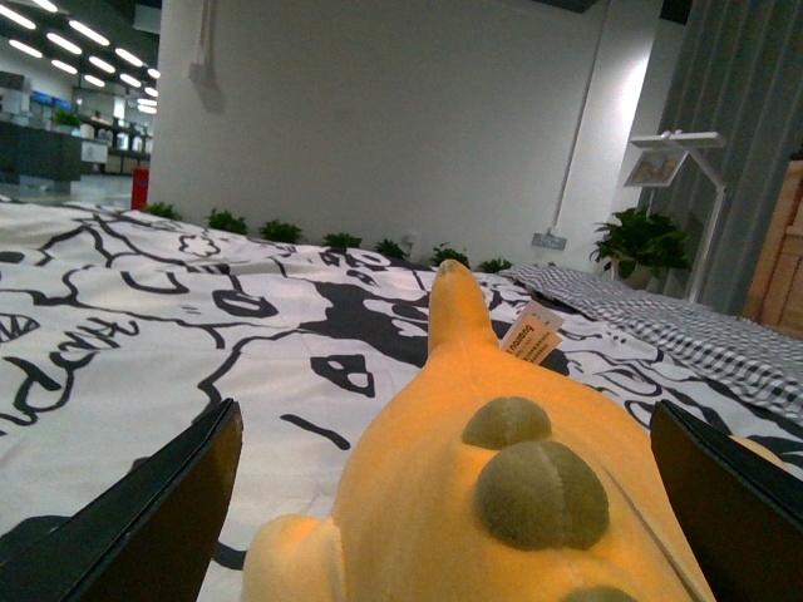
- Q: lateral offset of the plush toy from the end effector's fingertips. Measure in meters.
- right by 0.01 meters
